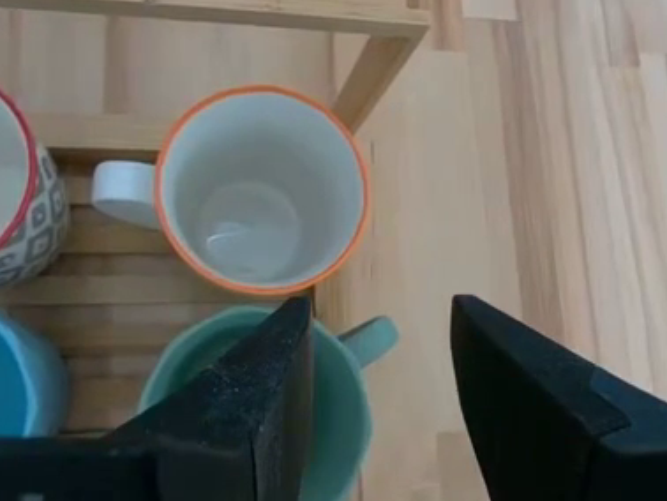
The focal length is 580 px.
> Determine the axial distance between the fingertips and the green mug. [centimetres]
10.3 cm
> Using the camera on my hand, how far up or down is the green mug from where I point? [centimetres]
down: 7.5 cm
